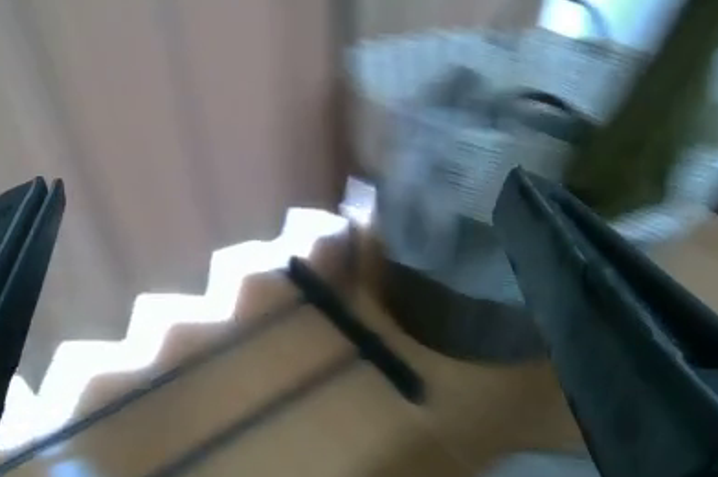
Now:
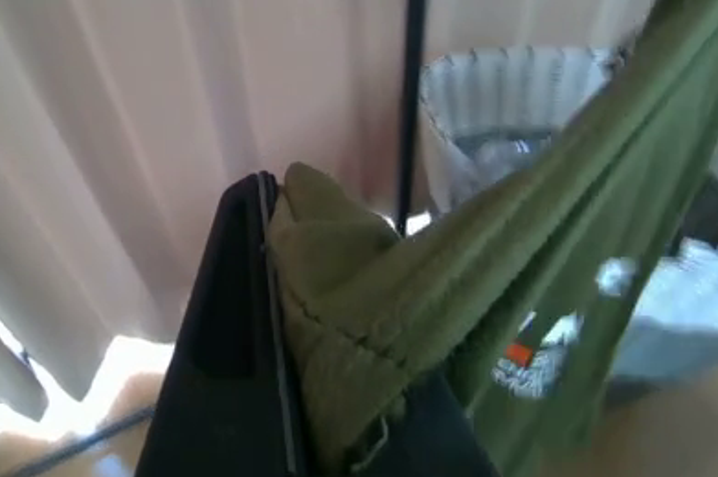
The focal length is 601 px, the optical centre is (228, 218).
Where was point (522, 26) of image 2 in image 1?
[428, 30]
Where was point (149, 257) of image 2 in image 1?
[109, 237]
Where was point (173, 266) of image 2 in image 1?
[131, 251]
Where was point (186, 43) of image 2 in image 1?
[147, 11]
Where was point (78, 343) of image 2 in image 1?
[36, 336]
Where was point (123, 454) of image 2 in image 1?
[86, 448]
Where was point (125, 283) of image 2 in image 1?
[85, 265]
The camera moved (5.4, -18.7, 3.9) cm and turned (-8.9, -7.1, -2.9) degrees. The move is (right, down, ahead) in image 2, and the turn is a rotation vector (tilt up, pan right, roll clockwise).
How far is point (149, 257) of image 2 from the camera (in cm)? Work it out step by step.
Match in image 1: (109, 237)
Lens distortion: small
Corrected for the turn = (109, 237) rotated by (8.9, 7.1, 2.9) degrees = (186, 139)
Parallax in y = 139 − 257 = -118 px
Pixels from centre = 139 − 218 = -79 px
Depth = (focal length × move down − pixels from centre × move ahead) ÷ parallax = (601 × (-18.7) − (-79) × 3.9) ÷ (-118) = (-11238.7 − (-308.1)) ÷ (-118) = -10930.6 ÷ (-118) = 92.6 cm
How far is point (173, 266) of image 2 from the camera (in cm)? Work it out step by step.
Match in image 1: (131, 251)
Lens distortion: small
Corrected for the turn = (131, 251) rotated by (8.9, 7.1, 2.9) degrees = (207, 154)
Parallax in y = 154 − 266 = -112 px
Pixels from centre = 154 − 218 = -64 px
Depth = (focal length × move down − pixels from centre × move ahead) ÷ parallax = (601 × (-18.7) − (-64) × 3.9) ÷ (-112) = (-11238.7 − (-249.6)) ÷ (-112) = -10989.1 ÷ (-112) = 98.1 cm
